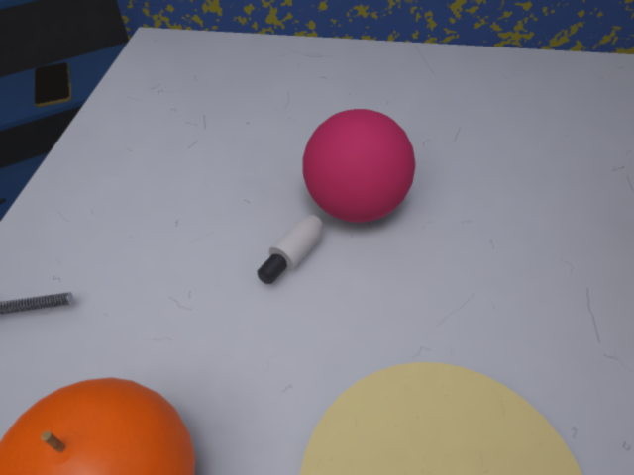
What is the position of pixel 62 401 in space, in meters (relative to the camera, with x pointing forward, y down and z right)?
(0.154, 0.050, -0.077)

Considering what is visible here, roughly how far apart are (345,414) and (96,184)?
0.635 ft

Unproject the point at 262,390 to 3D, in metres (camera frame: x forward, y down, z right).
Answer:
(0.212, 0.064, -0.023)

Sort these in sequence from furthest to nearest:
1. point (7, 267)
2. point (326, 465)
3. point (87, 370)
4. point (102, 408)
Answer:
point (7, 267) → point (87, 370) → point (326, 465) → point (102, 408)

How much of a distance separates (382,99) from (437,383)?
0.203 m

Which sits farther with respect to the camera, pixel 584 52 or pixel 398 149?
pixel 584 52

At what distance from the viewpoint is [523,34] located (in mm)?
373

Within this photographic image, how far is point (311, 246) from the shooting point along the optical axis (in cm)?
25.1

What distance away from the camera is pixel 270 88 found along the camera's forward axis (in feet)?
1.155

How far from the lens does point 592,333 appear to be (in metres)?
0.227

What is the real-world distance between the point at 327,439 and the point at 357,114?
144 mm

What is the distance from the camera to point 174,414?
0.554 feet

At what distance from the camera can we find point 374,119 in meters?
0.238

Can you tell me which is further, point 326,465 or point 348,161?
point 348,161

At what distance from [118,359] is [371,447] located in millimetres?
114

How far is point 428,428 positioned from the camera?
0.197 m

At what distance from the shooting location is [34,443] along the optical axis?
0.144 meters
